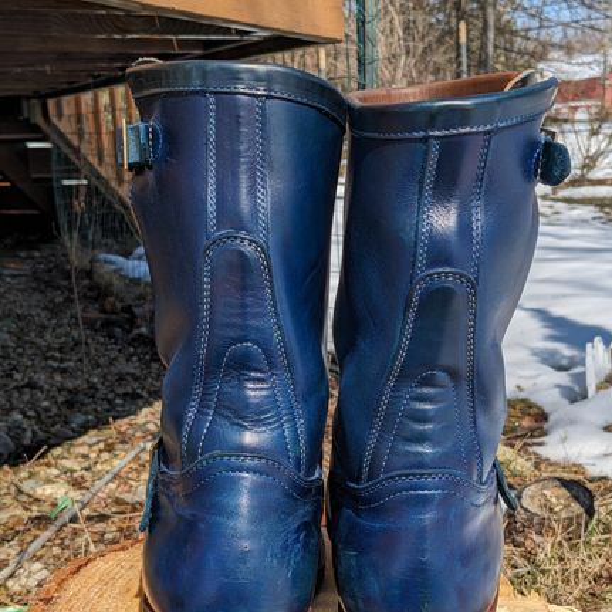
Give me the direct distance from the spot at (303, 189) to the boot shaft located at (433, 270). ~7.4 cm
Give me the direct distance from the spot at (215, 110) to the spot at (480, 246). ~13.8 cm
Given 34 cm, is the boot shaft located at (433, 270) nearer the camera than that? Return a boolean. False
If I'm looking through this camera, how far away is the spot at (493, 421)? ~66.8 cm
